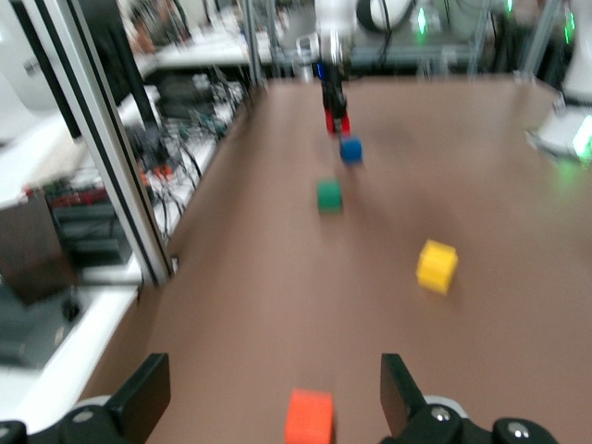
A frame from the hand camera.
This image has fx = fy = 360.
farther of point (428, 99) and point (230, 141) = point (428, 99)
farther of point (104, 133) and point (242, 308) = point (242, 308)
farther of point (191, 310) and point (383, 122) = point (383, 122)
camera-to-point (415, 274) distance (m) = 0.64
point (383, 122) to point (242, 308) dist (m) = 0.86
straight-line distance point (104, 133) to point (230, 141) (m) = 0.68
